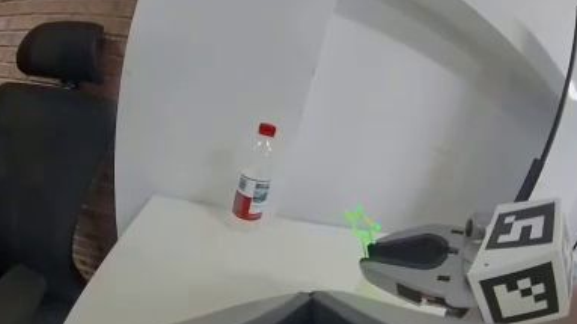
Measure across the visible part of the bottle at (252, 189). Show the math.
Physical size ≈ 20.6 cm
Edge pixels: (245, 227), (266, 123)
Size in pixels = √((266 - 245)² + (227 - 123)²) = 106 px
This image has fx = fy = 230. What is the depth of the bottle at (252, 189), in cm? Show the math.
Distance = focal length · physical size / size in pixels = 230 · 20.6 / 106 = 44.7 cm
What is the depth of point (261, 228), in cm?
50.2
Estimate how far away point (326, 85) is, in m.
0.60
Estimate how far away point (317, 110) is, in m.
0.63
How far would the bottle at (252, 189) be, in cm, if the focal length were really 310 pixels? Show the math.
Distance = focal length · physical size / size in pixels = 310 · 20.6 / 106 = 60.2 cm
